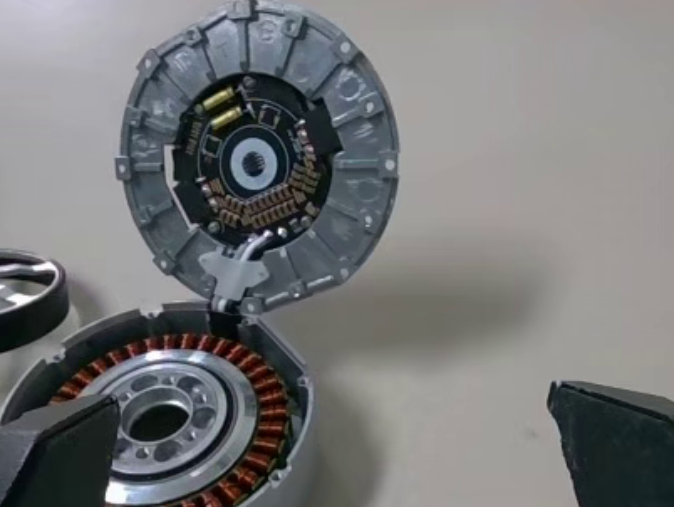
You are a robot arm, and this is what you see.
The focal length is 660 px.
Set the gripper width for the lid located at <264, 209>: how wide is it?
It measures about 9cm.
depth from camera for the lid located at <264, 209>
22cm from the camera.
